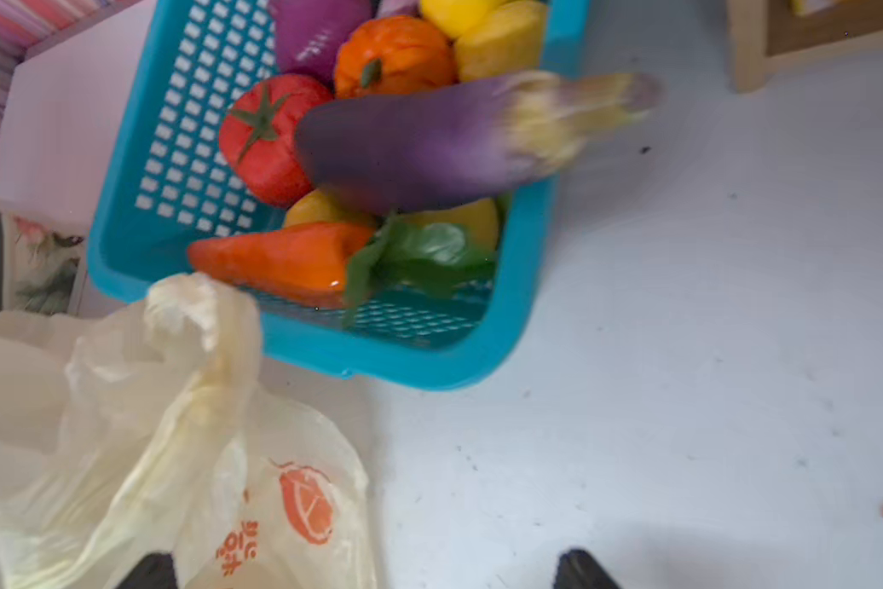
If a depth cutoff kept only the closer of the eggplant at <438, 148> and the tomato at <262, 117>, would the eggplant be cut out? no
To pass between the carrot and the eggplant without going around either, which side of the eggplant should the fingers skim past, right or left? left
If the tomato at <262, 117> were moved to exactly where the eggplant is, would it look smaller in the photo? no
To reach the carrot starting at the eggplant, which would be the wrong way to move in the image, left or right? right
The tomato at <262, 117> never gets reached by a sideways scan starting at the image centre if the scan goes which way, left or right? right
